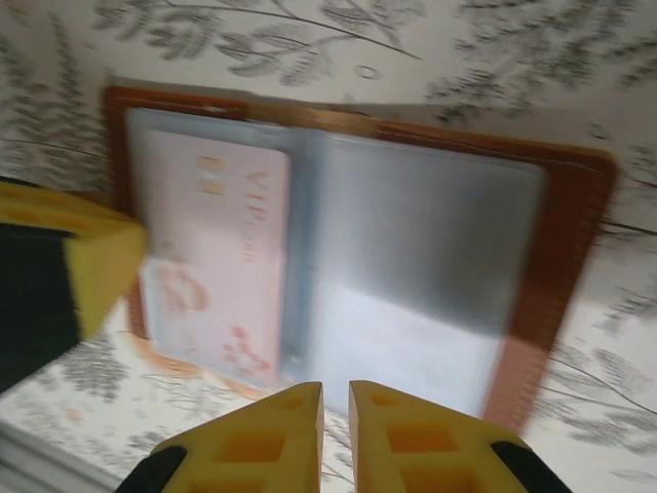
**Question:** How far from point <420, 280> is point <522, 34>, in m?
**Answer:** approx. 0.071 m

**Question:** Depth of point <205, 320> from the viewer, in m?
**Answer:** approx. 0.160 m

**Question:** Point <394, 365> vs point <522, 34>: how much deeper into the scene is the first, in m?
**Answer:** approx. 0.042 m

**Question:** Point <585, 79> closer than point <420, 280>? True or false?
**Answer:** true

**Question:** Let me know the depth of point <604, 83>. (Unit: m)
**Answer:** approx. 0.095 m

